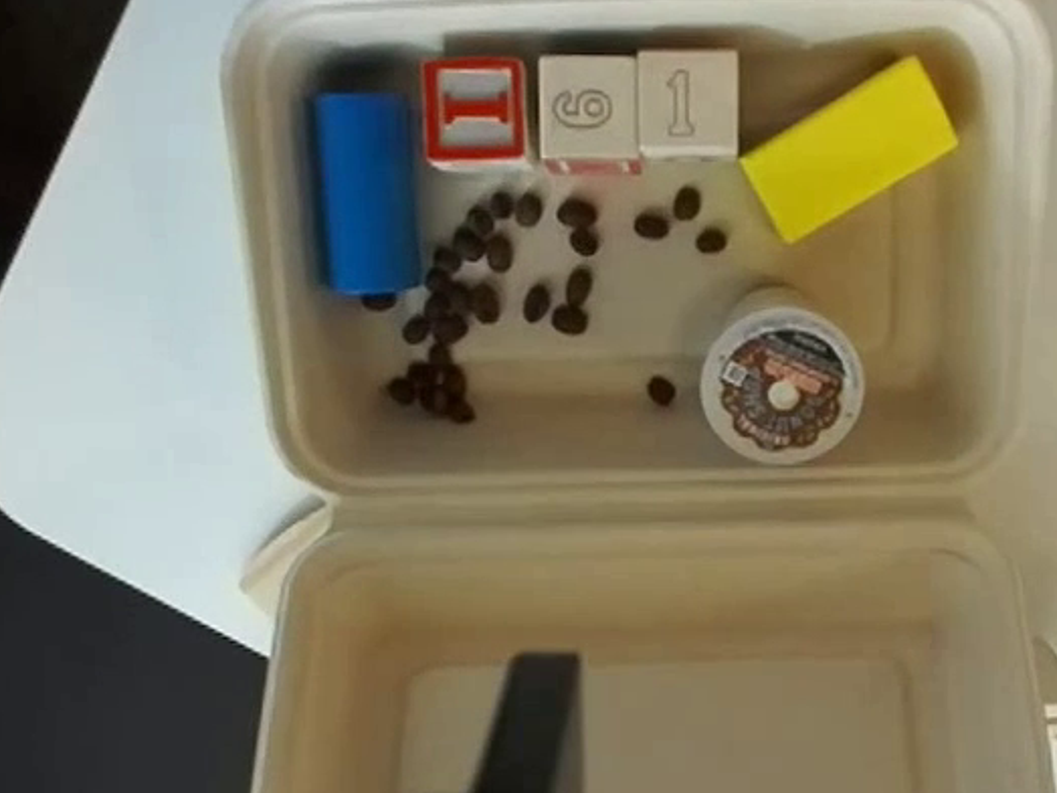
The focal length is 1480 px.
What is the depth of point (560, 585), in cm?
47.8
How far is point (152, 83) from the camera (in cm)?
47.6
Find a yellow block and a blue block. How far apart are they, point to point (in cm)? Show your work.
Yellow block: at (878, 134), depth ≈ 44.7 cm
Blue block: at (356, 120), depth ≈ 45.1 cm
Difference across the image ≈ 15.8 cm
Depth difference = 45.1 - 44.7 = 0.4 cm
Straight-line distance = sqrt(difference across the image^2 + depth difference^2) = sqrt(15.8^2 + 0.4^2) = 15.8 cm
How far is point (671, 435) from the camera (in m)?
0.496
